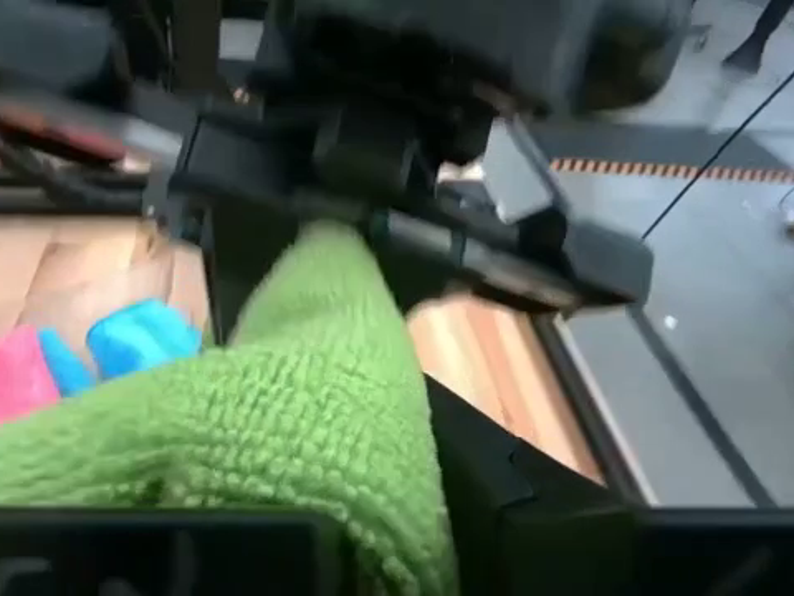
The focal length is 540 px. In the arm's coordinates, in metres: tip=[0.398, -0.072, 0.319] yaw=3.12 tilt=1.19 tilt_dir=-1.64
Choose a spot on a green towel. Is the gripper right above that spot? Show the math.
Green towel: at (323, 264)
Going straight down, the gripper lands: below the image
Error right in the image ≈ -0.016 m
Error up in the image ≈ 0.017 m
Image right, in the arm's axes = (cos(yaw), sin(yaw)) = (cos(3.12), sin(3.12)) = (-1.000, 0.022)
Image up, in the arm's axes = (-sin(yaw), cos(yaw)) = (-0.022, -1.000)
Move = error right × image right + error up × image up = -0.016 × (-1.000, 0.022) + 0.017 × (-0.022, -1.000) = (0.016, -0.017) m
New position = tip + move = (0.398, -0.072) + (0.016, -0.017) = (0.414, -0.089) m
Length of the move = √(0.016² + (-0.017)²) = 0.023 m
Lined up (within 0.02 m)? 0.023 ≥ 0.02, so no
